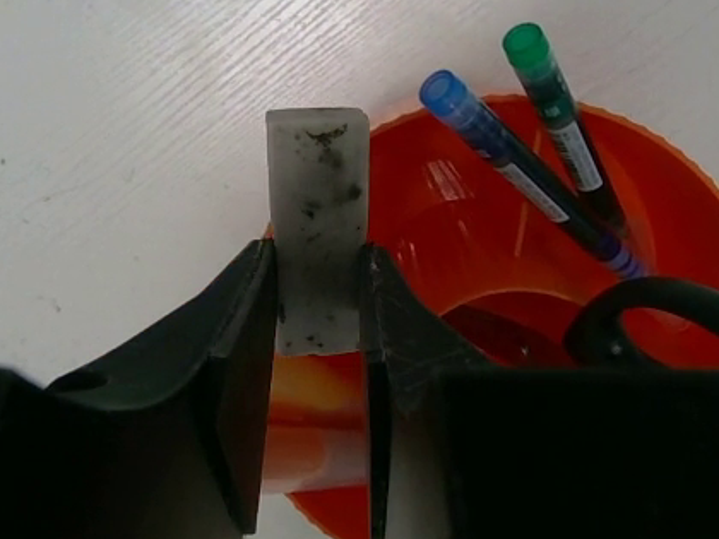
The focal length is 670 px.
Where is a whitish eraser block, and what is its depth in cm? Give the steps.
Position in the image: (319, 148)
Edge pixels: (274, 233), (366, 229)
Apparent size = √((366 − 274)² + (233 − 229)²) = 92 px
Physical size ≈ 1.9 cm
Depth = focal length × physical size / apparent size = 670 × 1.9 / 92 = 13.8 cm
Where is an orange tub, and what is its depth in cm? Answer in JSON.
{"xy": [524, 305], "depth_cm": 17.0}
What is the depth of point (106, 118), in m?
0.274
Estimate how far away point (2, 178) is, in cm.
28.1
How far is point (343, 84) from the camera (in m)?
0.267
